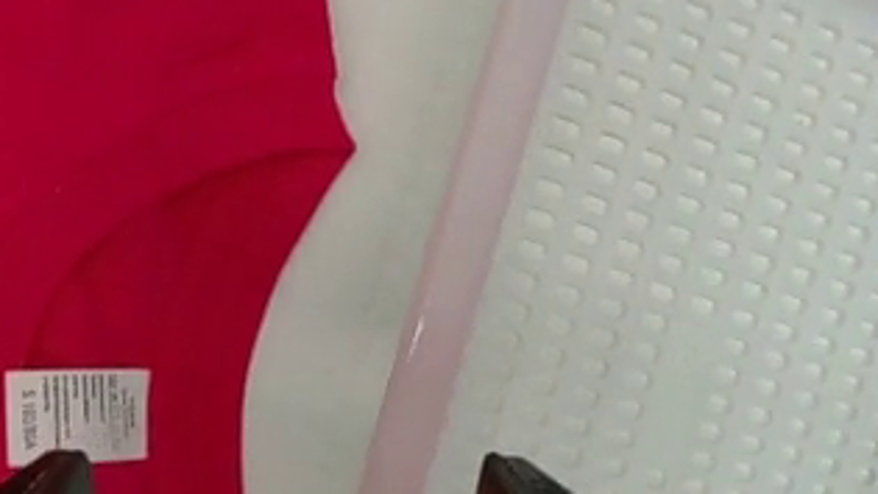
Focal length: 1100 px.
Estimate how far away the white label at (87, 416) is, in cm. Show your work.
Physical size: about 3.8 cm
Endpoints: (6, 418), (146, 415)
Apparent size = sqrt((146 - 6)^2 + (418 - 415)^2) = 140 px
Distance = focal length * physical size / apparent size = 1100 * 3.8 / 140 = 29.9 cm
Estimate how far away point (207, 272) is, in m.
0.31
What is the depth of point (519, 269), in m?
0.33
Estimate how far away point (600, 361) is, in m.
0.34
